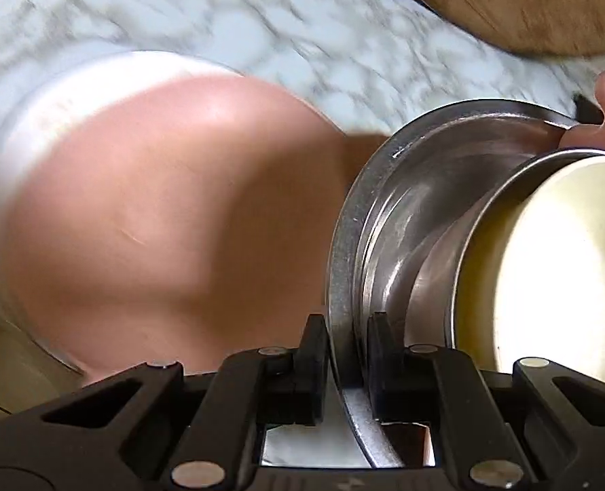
How far does pixel 263,132 sit from pixel 134,342? Measure in centimeters. Digits only.
14.7

Would pixel 134,342 be farther from the viewpoint than pixel 214,264?
No

How far away does pixel 178,327 sit from the point where this was shot? Measure in centimeters. Digits only.
24.1

Which object lies further away from the lens, pixel 263,132 or pixel 231,427?
pixel 263,132

Compare pixel 467,335 with pixel 196,348: which one is closer to the camera?
pixel 467,335

